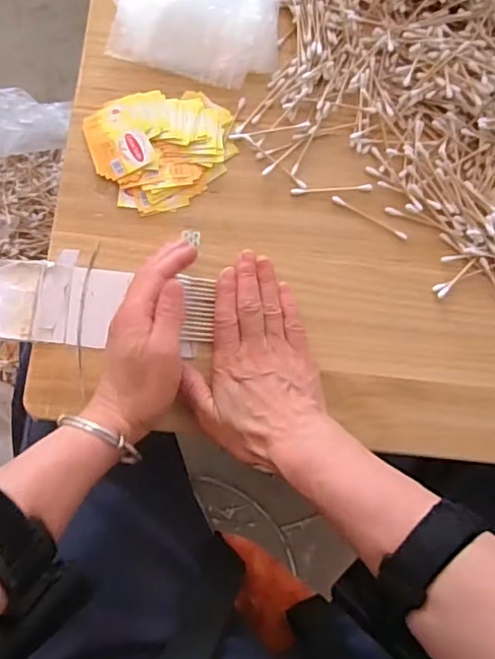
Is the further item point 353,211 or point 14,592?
point 353,211

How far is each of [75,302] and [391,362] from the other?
0.26m

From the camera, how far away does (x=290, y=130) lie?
1.583 feet

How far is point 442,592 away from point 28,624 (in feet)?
0.76

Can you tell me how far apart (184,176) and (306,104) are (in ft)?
0.42

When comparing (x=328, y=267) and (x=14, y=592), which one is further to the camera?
(x=328, y=267)

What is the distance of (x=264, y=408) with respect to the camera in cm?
41.1

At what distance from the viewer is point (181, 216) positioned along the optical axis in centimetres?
46.3

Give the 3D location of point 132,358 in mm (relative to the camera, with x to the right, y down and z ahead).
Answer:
(-76, 17, 365)

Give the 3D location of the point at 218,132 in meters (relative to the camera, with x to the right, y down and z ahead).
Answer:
(-0.026, -0.170, 0.467)

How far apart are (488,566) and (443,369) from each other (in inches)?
6.97

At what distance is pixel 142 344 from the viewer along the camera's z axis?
0.37 metres

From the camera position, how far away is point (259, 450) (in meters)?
0.40

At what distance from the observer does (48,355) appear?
1.426ft

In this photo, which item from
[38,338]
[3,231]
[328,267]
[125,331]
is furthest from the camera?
[3,231]

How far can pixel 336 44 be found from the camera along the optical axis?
19.30 inches

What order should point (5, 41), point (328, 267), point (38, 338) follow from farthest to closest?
1. point (5, 41)
2. point (328, 267)
3. point (38, 338)

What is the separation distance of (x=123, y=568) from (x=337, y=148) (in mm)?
381

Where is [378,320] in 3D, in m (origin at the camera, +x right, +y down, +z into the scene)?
(0.105, -0.010, 0.472)

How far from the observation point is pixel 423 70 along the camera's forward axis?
0.48 meters

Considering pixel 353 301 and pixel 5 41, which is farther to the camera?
pixel 5 41

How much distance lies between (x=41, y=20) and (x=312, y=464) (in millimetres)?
1058

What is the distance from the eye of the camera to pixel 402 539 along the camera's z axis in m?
0.34
